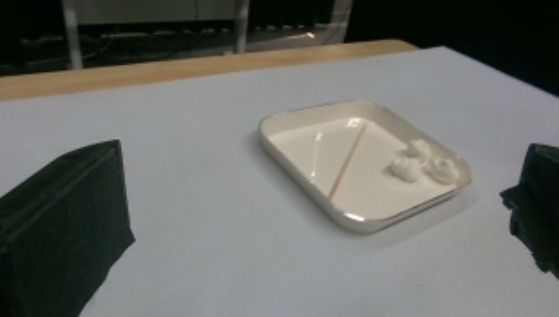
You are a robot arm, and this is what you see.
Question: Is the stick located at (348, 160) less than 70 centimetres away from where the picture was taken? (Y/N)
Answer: Y

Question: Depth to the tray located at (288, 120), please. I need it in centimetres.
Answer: 37.5 centimetres from the camera.

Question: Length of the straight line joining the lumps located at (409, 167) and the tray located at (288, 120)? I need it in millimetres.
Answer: 119 millimetres

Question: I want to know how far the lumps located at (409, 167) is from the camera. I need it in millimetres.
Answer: Somewhere near 338 millimetres.

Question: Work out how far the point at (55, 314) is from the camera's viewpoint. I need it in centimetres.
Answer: 6.6 centimetres, roughly.

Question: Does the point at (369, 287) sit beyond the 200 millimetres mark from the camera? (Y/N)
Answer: Y

